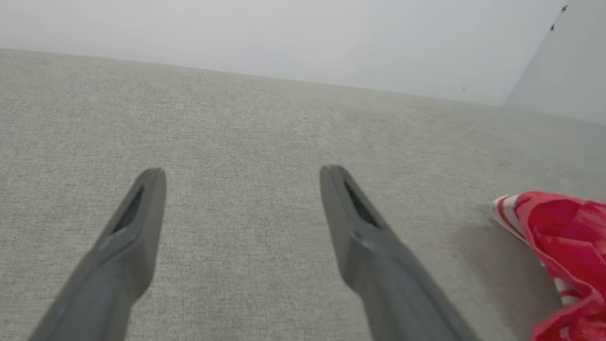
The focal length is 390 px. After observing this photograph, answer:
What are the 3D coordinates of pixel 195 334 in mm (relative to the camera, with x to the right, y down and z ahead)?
(-50, 76, 187)

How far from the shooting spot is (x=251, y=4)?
0.560 metres

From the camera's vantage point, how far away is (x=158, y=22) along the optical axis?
53.6 cm

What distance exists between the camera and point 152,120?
0.996 ft

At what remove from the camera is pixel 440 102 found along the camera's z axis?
1.625 feet

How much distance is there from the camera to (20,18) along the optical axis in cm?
47.6

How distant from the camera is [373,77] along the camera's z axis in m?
0.708

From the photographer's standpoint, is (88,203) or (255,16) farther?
(255,16)

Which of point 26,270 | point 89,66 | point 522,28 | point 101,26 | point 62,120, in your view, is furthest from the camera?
point 522,28

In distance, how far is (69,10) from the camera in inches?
19.26

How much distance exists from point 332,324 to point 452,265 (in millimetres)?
97

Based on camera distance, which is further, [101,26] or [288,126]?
[101,26]

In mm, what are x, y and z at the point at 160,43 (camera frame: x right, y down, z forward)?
(-217, -195, 557)

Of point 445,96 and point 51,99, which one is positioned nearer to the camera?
point 51,99

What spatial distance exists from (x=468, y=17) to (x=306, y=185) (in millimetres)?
561

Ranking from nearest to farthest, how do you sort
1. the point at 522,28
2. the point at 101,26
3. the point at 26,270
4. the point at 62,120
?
the point at 26,270 < the point at 62,120 < the point at 101,26 < the point at 522,28

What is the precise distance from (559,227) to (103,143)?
29.8cm

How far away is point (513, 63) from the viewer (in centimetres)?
78.0

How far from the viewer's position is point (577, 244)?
9.33 inches

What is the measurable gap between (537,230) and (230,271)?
0.182 m

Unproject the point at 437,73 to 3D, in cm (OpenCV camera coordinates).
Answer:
(24.8, -18.1, 74.4)

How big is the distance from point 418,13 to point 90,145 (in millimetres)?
575

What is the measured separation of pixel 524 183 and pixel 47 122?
1.314ft
